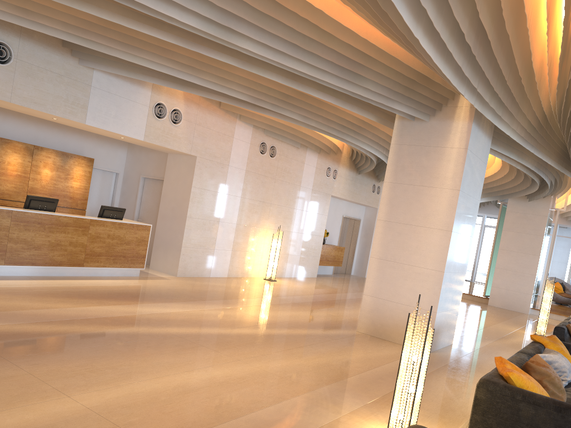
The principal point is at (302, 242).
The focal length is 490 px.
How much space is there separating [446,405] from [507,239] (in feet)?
39.8

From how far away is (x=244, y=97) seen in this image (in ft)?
27.7

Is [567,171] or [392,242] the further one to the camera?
[567,171]

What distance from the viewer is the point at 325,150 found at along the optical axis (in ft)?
46.7

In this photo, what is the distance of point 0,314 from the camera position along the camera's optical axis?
5.60m

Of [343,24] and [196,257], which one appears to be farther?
[196,257]

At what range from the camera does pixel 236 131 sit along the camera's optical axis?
1131cm

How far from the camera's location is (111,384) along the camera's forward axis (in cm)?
415

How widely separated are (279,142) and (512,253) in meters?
8.52

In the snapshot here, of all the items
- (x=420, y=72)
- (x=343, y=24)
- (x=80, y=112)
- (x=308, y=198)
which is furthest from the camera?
(x=308, y=198)

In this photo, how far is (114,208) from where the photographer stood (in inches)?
370

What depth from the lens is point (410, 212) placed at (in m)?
7.79

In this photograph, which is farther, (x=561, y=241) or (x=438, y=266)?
(x=561, y=241)

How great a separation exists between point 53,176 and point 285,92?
17.4ft

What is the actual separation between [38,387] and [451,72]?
5144mm

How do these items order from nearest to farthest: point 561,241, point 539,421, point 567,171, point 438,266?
point 539,421
point 438,266
point 567,171
point 561,241

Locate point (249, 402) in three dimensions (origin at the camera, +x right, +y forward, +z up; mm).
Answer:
(-462, 4301, -1389)

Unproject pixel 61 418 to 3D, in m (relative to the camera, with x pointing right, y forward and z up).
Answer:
(-1.67, 3.41, -1.21)

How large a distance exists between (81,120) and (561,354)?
7883mm

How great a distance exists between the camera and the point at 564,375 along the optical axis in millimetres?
5584

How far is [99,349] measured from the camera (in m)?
5.00

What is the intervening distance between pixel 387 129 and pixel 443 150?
3304 millimetres

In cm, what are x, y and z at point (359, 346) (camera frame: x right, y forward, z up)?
(81, 710, -150)
